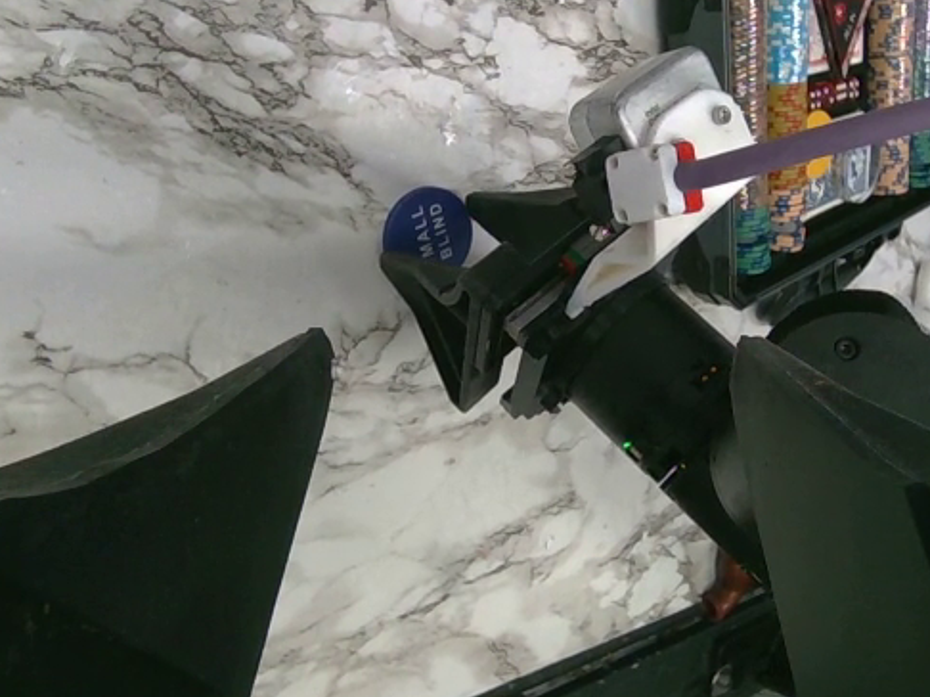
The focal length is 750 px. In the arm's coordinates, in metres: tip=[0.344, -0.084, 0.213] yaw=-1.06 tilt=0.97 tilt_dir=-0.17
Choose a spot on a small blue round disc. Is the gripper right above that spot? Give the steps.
Small blue round disc: at (427, 226)
Spot straight below the gripper: (204, 242)
Offset right in the image ≈ 0.100 m
Offset up in the image ≈ -0.003 m
Image right, in the arm's axes = (cos(yaw), sin(yaw)) = (cos(-1.06), sin(-1.06)) = (0.489, -0.872)
Image up, in the arm's axes = (-sin(yaw), cos(yaw)) = (0.872, 0.489)
Move = offset right × image right + offset up × image up = 0.100 × (0.489, -0.872) + (-0.003) × (0.872, 0.489) = (0.046, -0.089) m
New position = tip + move = (0.344, -0.084) + (0.046, -0.089) = (0.390, -0.173) m
Length of the move = √(0.046² + (-0.089)²) = 0.100 m
Lined up (within 0.02 m)? 0.100 ≥ 0.02, so no
